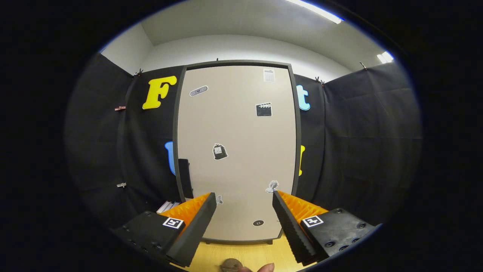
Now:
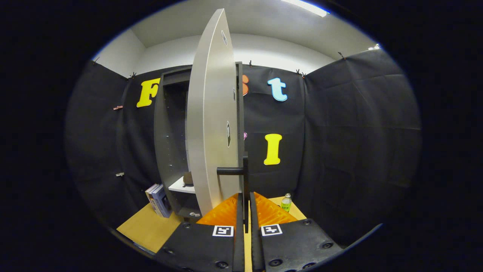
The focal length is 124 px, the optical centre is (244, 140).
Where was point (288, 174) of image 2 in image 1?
[307, 185]
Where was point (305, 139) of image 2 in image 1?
[325, 150]
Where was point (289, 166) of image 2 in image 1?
[308, 177]
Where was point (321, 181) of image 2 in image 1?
[339, 192]
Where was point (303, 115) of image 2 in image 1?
[323, 125]
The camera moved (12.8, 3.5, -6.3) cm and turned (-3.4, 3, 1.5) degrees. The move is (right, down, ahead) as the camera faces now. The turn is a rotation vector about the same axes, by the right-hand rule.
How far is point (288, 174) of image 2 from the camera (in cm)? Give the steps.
Match in image 1: (307, 185)
Lens distortion: too large to triangulate
Depth by eye ~ 115.2 cm
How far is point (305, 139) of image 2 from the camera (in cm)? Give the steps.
Match in image 1: (325, 150)
Lens distortion: too large to triangulate
Depth by eye ~ 114.4 cm
